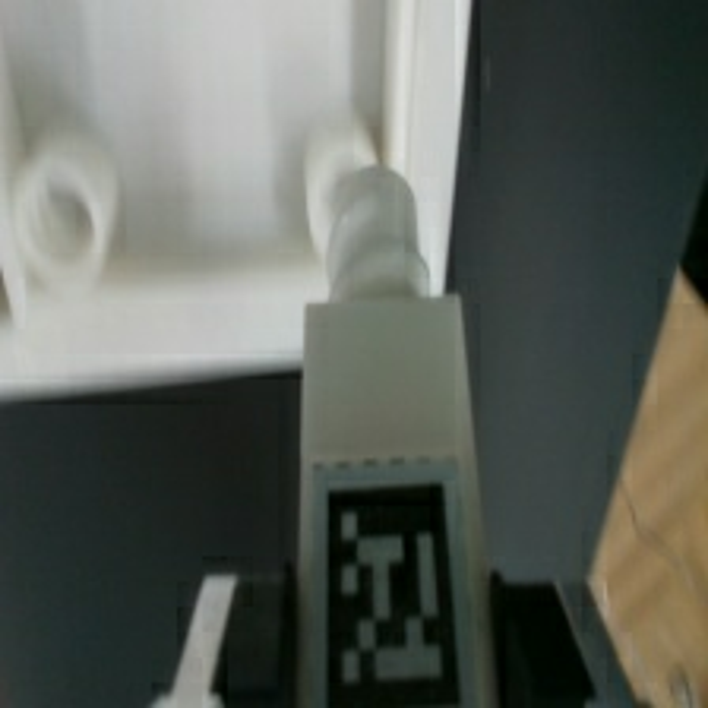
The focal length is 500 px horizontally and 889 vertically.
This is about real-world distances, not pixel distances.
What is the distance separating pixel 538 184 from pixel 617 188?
0.147ft

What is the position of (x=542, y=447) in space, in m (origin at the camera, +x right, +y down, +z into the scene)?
(0.118, 0.036, 0.323)

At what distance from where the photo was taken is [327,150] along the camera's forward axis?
0.695 ft

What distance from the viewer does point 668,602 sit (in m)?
1.890

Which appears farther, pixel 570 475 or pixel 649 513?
pixel 649 513

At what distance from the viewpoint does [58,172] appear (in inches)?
8.09

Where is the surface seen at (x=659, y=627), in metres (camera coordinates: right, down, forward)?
(1.163, 0.609, 1.942)

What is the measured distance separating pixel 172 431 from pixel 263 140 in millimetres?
111

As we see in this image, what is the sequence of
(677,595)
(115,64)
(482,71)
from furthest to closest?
(677,595), (482,71), (115,64)

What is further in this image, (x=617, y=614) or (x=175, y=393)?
(x=617, y=614)

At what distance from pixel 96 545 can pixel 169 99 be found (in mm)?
167

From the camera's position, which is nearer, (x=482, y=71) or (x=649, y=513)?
(x=482, y=71)

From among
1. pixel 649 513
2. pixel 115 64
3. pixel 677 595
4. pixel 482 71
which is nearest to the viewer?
pixel 115 64

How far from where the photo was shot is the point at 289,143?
22.8 centimetres

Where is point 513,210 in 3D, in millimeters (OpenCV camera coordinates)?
(80, -40, 259)

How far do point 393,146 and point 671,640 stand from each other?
7.463 feet

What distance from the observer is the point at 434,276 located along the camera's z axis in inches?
9.09

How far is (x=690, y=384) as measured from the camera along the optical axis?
1.512 m

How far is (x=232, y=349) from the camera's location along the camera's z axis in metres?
0.231

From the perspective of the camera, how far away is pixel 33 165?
205mm

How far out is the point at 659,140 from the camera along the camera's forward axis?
0.258 meters

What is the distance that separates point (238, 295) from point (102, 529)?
14.0 cm

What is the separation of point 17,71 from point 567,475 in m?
0.328
